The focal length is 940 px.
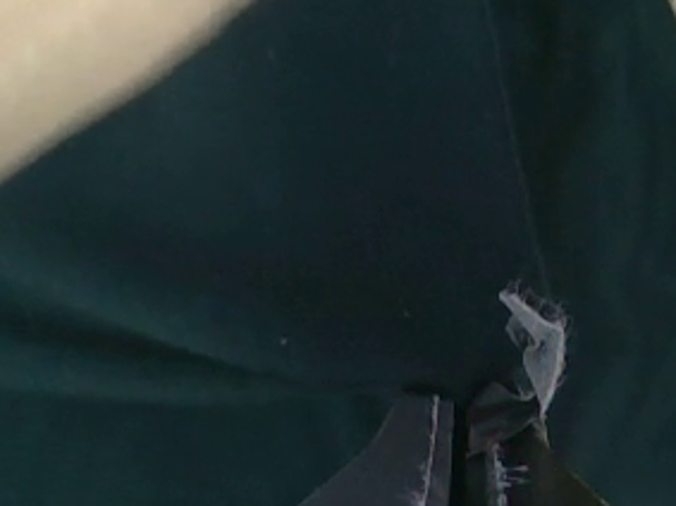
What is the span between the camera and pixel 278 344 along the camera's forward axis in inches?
10.86

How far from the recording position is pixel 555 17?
0.863 ft

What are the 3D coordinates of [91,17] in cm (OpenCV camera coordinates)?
(-7.7, -7.5, 31.3)

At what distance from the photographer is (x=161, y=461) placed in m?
0.30

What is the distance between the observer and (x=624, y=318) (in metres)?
0.27

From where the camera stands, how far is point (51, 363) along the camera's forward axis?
0.30 metres

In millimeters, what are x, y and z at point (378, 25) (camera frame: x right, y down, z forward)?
(13, -67, 278)

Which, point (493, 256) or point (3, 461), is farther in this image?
point (3, 461)

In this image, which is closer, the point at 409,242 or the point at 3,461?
the point at 409,242

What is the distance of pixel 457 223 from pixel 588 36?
0.215ft

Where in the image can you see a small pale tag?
[536,340]

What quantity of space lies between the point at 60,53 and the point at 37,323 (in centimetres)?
8.8

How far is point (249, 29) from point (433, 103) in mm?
62

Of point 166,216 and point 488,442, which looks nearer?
point 488,442

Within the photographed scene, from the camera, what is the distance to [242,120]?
0.29m

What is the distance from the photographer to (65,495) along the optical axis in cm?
30.9

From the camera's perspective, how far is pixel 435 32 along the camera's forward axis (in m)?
0.27

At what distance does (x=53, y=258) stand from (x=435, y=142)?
0.386 ft
